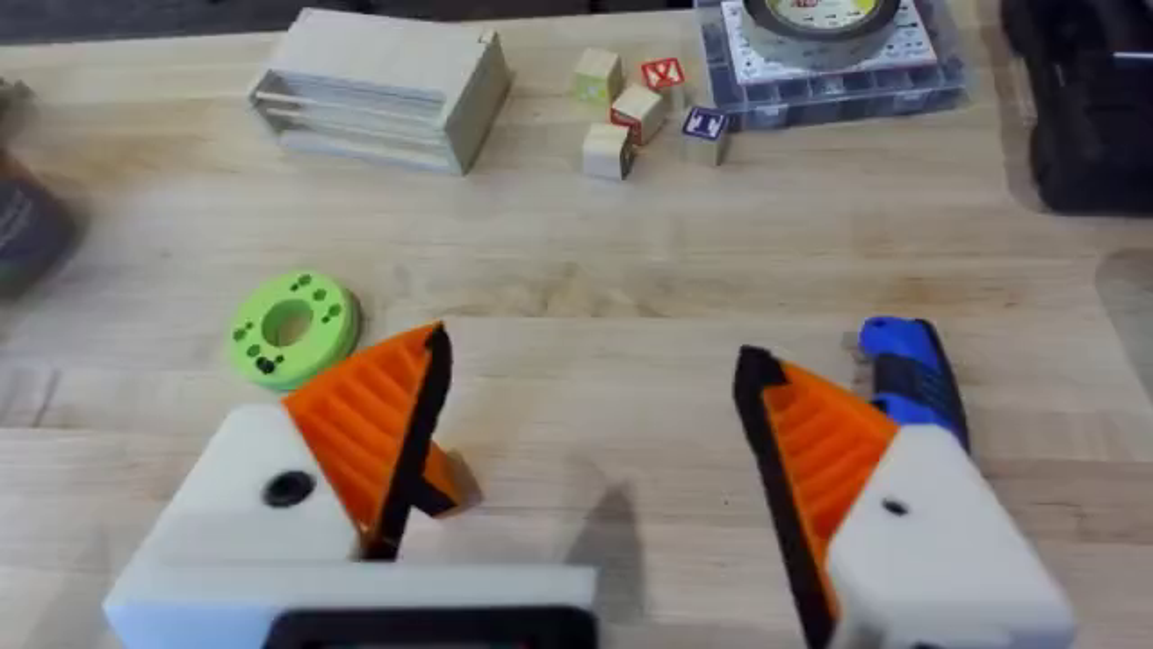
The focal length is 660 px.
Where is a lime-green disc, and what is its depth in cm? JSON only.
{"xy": [294, 332], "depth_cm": 47.7}
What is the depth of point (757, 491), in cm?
39.0
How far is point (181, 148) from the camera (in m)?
0.585
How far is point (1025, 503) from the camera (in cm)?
37.0
